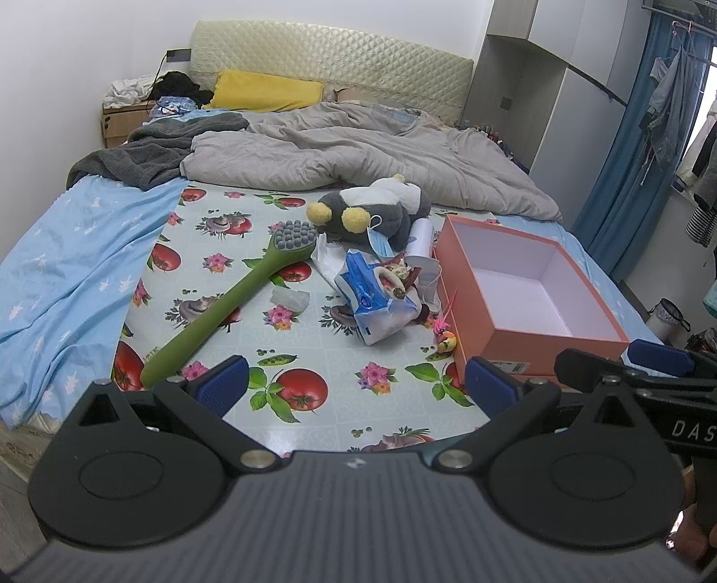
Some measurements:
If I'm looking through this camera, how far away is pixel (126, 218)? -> 0.641 m
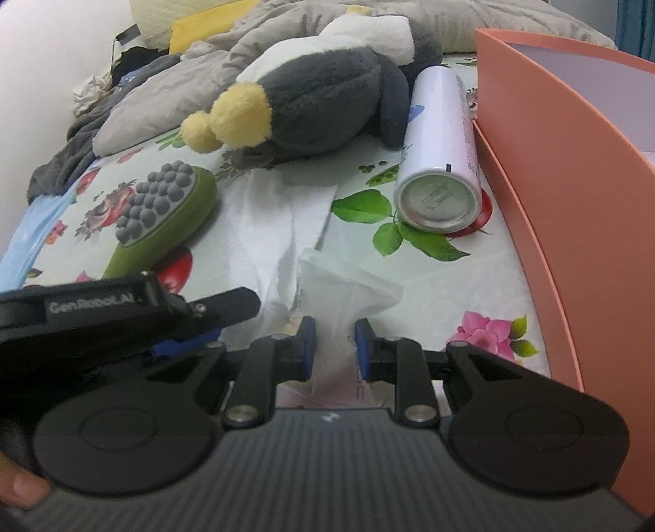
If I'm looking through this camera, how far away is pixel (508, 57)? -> 0.137 m
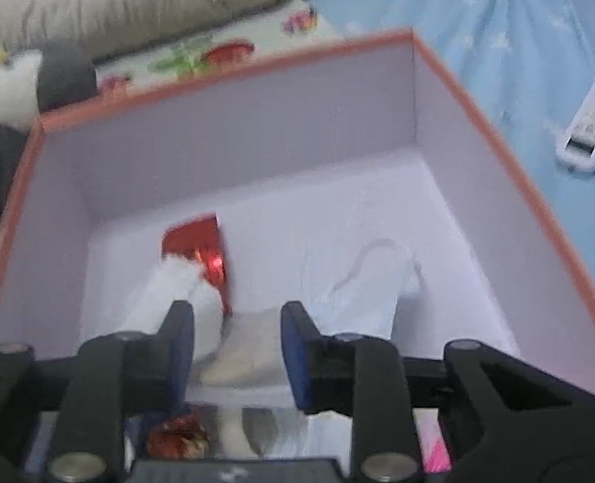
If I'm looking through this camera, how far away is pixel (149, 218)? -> 0.463 m
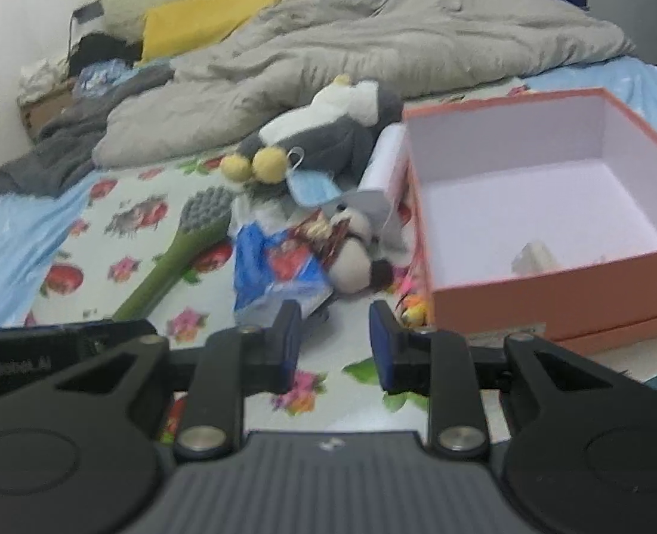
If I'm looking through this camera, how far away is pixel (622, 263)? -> 0.297 m
